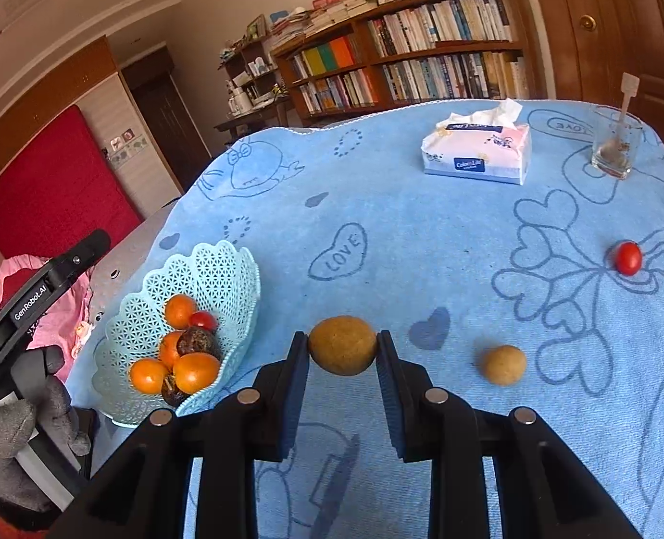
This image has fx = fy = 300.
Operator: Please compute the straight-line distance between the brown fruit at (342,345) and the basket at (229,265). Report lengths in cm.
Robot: ~23.1 centimetres
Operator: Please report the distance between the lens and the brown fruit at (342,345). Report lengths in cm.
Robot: Looks like 10.9 centimetres.
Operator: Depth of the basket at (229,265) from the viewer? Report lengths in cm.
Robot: The camera is 30.7 centimetres from the basket at (229,265).
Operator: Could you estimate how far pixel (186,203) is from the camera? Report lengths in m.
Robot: Somewhere near 0.452 metres.
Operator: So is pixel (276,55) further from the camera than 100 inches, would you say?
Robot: no
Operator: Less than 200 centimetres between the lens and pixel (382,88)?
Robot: yes
